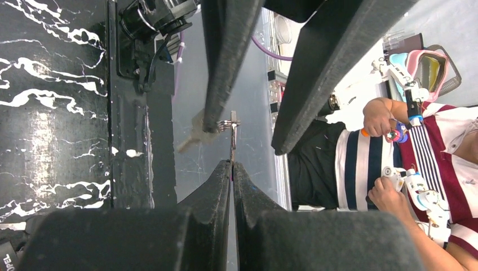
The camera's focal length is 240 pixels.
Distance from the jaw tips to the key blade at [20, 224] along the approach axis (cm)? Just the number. 2.3
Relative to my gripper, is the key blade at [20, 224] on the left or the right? left
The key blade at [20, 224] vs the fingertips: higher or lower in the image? lower
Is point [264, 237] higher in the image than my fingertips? no
